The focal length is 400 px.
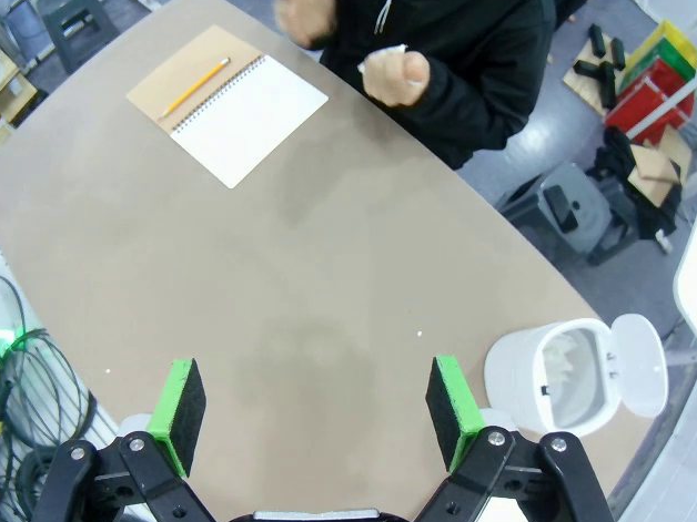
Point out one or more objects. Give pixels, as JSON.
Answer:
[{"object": "paper", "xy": [396, 49]}]

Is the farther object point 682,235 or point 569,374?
point 682,235

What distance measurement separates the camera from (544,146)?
168.2cm

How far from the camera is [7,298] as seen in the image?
1.918 ft

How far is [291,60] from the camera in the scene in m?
0.611

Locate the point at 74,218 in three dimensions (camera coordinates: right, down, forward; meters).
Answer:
(-0.417, -0.067, 0.516)

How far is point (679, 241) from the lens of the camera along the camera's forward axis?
1.667 meters

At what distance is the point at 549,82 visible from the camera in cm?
179.5

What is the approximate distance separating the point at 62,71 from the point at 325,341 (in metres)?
2.081

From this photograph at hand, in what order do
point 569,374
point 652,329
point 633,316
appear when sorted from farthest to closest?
1. point 569,374
2. point 633,316
3. point 652,329

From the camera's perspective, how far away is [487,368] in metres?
0.503

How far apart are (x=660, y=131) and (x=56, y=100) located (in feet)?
7.258

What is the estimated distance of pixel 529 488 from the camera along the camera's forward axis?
0.086 m

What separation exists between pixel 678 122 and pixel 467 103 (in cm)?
165.9

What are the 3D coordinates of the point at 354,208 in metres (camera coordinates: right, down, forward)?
(0.008, -0.072, 0.554)

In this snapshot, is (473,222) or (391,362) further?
(473,222)

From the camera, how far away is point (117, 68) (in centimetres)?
58.5

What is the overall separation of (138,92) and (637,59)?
8.161 ft
